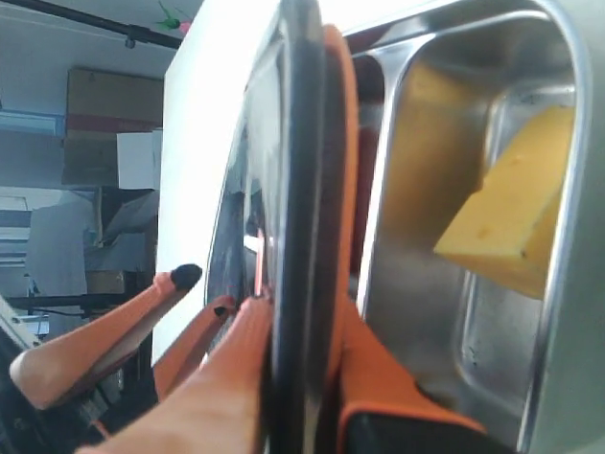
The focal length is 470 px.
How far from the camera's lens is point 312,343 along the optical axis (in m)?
0.08

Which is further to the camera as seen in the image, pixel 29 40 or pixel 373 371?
pixel 29 40

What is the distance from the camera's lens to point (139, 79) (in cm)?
211.6

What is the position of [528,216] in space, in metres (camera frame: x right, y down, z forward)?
(0.065, -0.003, 0.138)

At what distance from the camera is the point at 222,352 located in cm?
9.0

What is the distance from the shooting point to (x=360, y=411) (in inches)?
2.83

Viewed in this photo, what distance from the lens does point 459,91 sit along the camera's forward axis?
0.604 feet

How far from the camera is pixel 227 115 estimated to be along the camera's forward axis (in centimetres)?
55.0

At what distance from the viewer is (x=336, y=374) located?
3.18 inches

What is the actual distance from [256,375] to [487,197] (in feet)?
0.35

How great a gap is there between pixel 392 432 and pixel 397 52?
154 millimetres

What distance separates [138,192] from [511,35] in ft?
5.91

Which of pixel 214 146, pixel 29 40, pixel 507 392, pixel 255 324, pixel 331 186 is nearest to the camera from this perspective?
pixel 331 186

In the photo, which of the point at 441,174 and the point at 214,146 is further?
the point at 214,146

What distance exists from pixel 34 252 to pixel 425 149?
2347 mm

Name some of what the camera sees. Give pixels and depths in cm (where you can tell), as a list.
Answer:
- lunch box (563, 312)
- yellow cheese (509, 221): 14.2 cm

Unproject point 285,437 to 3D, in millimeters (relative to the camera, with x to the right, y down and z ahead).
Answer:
(-3, 34, 79)

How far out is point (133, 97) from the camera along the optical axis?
6.882ft
